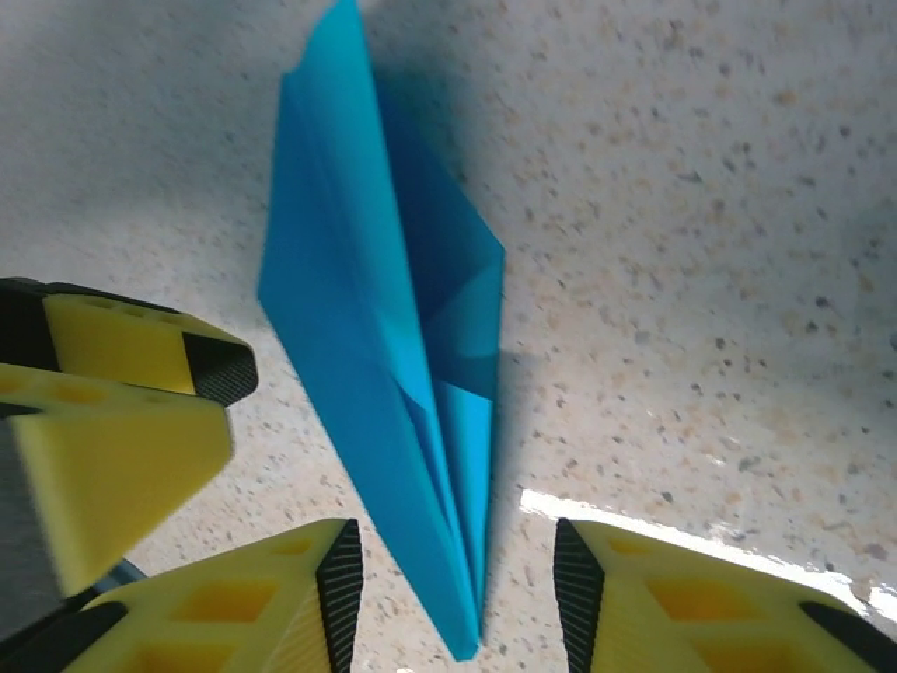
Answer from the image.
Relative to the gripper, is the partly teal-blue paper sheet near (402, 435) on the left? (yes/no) yes
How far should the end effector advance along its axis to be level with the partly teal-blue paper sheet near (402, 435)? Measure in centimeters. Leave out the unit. 6.9
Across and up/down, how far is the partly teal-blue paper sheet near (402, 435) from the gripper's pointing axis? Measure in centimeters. left by 1.6 and down by 2.7
